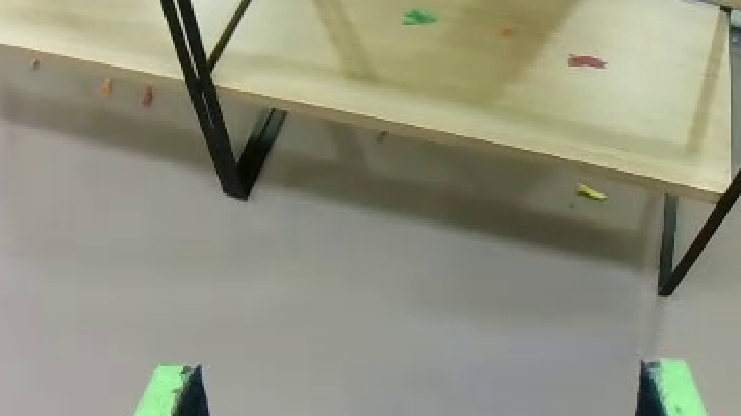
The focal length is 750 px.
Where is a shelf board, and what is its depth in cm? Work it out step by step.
Position in the image: (481, 78)
Endpoints: (253, 5), (729, 107)
Span in pixels = √((729 - 253)² + (107 - 5)²) = 487 px
Real span ≈ 39.2 cm
Distance = focal length · real span / span in pixels = 750 · 39.2 / 487 = 60.4 cm
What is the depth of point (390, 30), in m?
0.587
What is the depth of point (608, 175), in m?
0.520
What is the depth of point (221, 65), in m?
0.566
